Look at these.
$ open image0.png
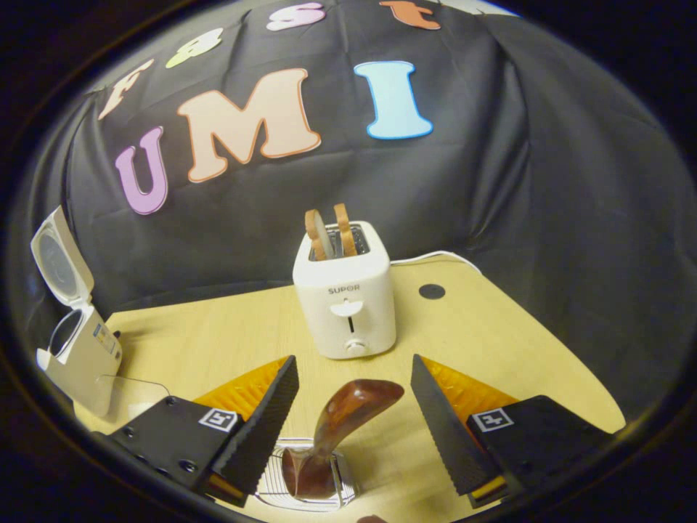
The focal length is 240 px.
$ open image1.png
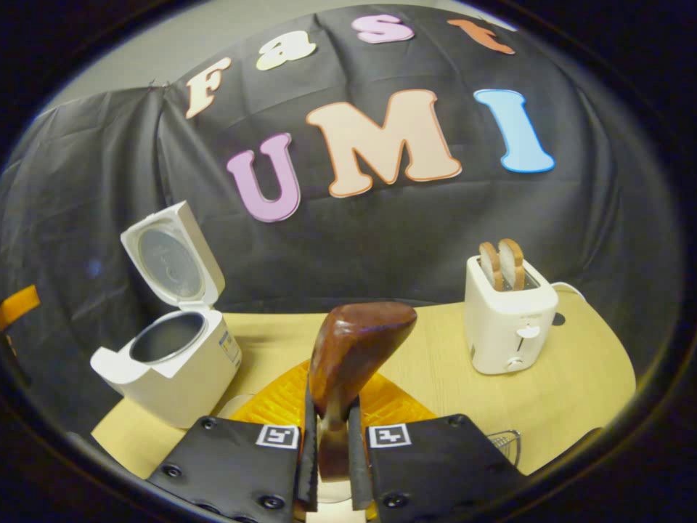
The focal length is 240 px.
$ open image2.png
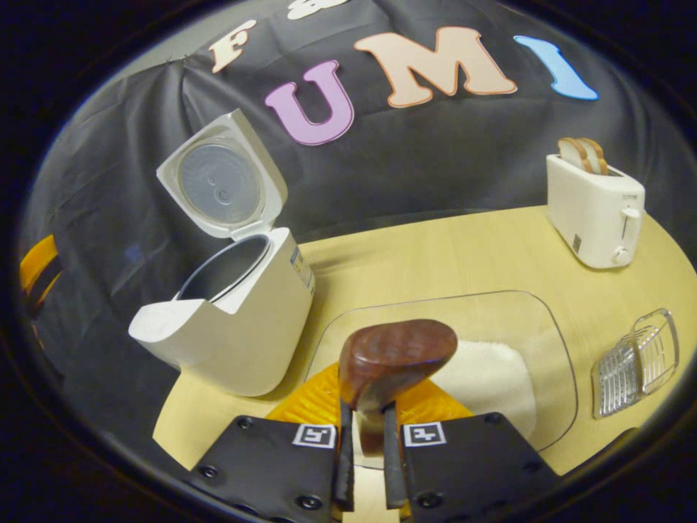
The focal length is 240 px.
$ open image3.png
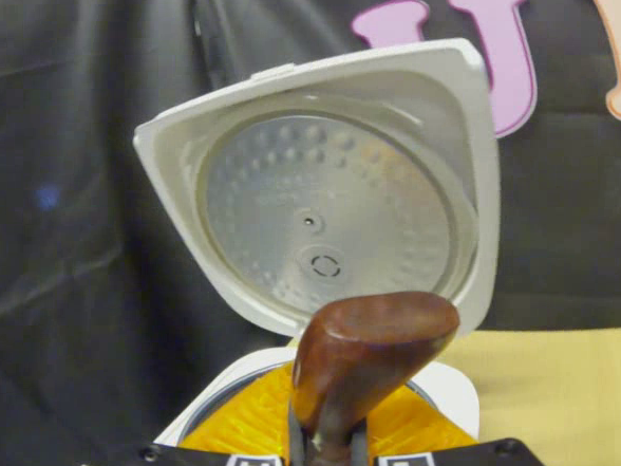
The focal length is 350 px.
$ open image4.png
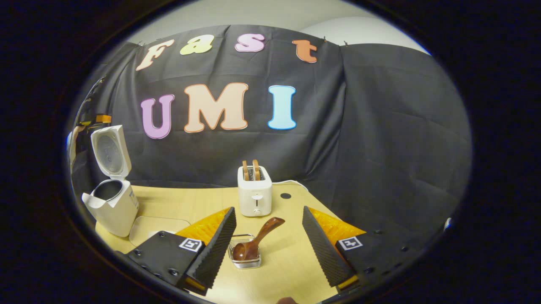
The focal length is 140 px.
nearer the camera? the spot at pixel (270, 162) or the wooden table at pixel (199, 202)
the wooden table at pixel (199, 202)
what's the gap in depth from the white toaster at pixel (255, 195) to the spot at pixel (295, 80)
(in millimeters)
318 mm
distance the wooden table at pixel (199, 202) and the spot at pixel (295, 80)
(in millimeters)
970 mm
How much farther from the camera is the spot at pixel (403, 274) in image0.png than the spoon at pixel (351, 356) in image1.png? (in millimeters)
451 mm
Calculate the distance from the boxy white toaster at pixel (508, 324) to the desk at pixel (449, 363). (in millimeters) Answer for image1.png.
162 mm
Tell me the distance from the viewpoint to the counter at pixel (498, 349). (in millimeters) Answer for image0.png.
282 mm
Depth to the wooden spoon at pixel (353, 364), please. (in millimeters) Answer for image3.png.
68 mm
